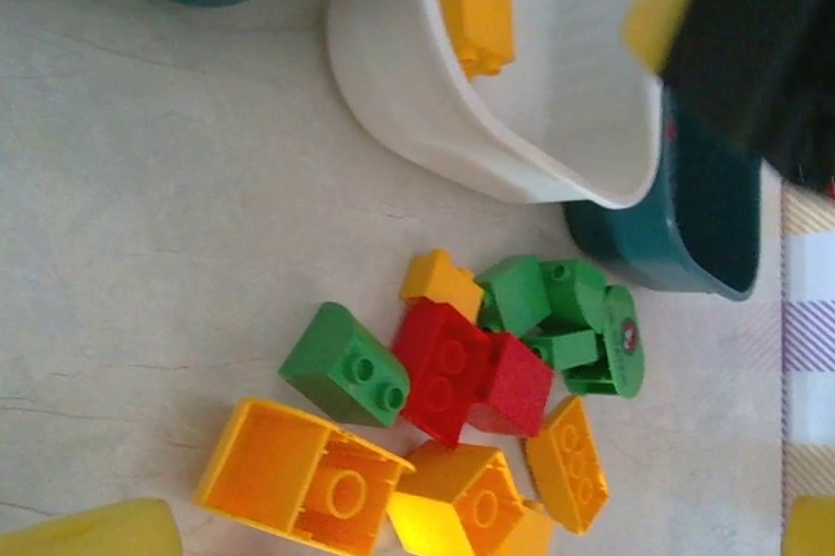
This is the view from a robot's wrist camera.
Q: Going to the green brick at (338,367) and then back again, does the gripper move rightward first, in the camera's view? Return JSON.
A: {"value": "no"}
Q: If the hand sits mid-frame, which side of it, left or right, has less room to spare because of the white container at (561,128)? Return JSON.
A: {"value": "right"}
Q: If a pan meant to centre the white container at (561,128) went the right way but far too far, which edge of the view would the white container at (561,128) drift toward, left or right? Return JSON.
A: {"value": "left"}
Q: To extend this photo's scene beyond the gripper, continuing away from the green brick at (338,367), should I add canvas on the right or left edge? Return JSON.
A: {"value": "right"}
